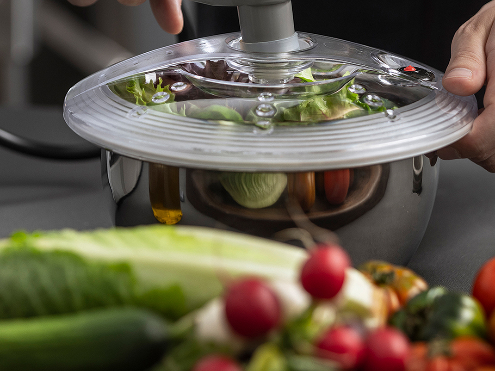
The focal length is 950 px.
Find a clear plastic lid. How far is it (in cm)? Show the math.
Pixel: (268, 107)
Edges: (67, 104), (476, 107)
Size in the image = √((476 - 67)² + (107 - 104)²) = 409 px
Actual size ≈ 26.8 cm
Distance = focal length × actual size / size in the image = 950 × 26.8 / 409 = 62.2 cm
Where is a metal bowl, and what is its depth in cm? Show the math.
Pixel: (354, 219)
Edges: (106, 192), (430, 212)
Size in the image = √((430 - 106)² + (212 - 192)²) = 325 px
Actual size ≈ 20.8 cm
Distance = focal length × actual size / size in the image = 950 × 20.8 / 325 = 60.8 cm
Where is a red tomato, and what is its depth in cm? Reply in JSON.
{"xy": [457, 362], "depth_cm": 47.0}
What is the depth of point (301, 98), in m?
0.619
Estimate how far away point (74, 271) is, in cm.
48.5
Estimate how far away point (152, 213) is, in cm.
62.2
